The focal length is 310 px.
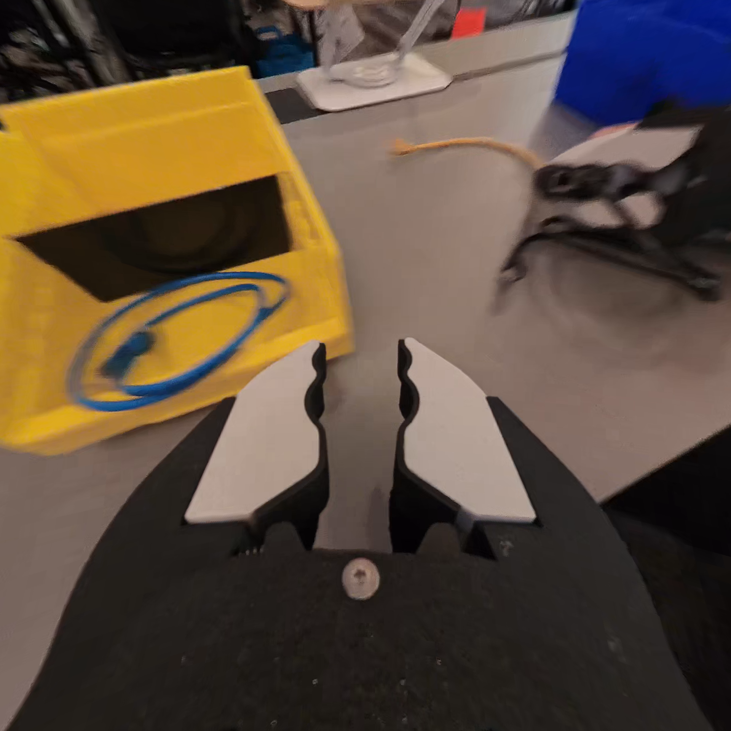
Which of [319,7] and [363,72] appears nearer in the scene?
[319,7]

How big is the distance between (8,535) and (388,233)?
378 mm

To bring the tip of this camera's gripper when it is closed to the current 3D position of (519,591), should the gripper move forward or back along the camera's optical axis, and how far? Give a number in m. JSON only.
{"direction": "back", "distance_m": 0.096}

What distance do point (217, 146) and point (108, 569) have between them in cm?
39.6

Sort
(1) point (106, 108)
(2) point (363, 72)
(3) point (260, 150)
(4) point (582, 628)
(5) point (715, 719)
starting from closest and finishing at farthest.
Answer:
(4) point (582, 628) → (5) point (715, 719) → (1) point (106, 108) → (3) point (260, 150) → (2) point (363, 72)

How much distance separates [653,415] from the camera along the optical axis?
0.22 meters

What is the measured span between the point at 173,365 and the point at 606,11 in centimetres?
62.2

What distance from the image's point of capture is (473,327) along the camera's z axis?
26.2cm

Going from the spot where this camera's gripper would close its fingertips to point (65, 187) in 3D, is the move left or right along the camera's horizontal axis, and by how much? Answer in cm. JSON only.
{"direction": "left", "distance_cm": 29.2}

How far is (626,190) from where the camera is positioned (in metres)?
0.27

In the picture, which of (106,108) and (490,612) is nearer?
(490,612)

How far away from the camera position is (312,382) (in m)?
0.10

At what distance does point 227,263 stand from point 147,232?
0.216ft

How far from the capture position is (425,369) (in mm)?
105

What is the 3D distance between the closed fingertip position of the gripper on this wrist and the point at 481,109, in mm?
519

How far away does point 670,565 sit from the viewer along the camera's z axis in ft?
0.77

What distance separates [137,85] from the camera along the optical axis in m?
0.27

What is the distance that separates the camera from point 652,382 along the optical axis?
0.23 m

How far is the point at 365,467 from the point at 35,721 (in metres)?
0.18

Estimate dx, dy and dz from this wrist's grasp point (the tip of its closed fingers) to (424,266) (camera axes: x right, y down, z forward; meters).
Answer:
(0.059, -0.087, 0.156)

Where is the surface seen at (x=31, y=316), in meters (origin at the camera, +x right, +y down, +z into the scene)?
(-0.233, -0.034, 0.214)

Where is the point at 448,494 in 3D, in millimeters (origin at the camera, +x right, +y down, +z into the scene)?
(18, 28, 66)

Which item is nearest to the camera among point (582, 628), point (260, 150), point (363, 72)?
point (582, 628)

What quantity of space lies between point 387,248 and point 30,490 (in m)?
0.34

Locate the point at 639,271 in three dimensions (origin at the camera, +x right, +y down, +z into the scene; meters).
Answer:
(0.257, -0.088, 0.287)

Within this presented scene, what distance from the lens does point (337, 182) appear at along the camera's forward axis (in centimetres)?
37.5

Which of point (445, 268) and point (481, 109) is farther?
point (481, 109)
